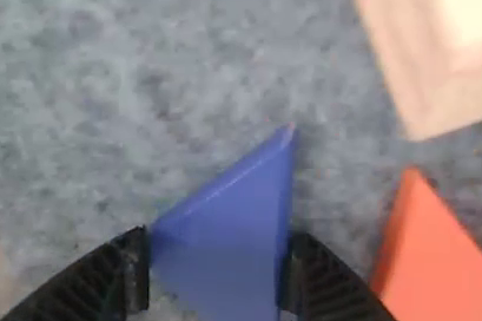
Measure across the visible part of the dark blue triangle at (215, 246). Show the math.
Physical span ≈ 3.1 cm
Edges: (151, 242), (285, 251)
Span in the image = √((285 − 151)² + (251 − 242)²) = 134 px
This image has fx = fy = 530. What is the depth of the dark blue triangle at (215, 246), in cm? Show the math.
Distance = focal length × physical span ÷ span in the image = 530 × 3.1 ÷ 134 = 12.3 cm
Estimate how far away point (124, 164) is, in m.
0.12
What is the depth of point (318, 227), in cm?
11.8
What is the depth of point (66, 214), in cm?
13.0
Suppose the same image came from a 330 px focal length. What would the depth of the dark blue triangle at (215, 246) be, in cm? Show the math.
Distance = focal length × physical span ÷ span in the image = 330 × 3.1 ÷ 134 = 7.6 cm
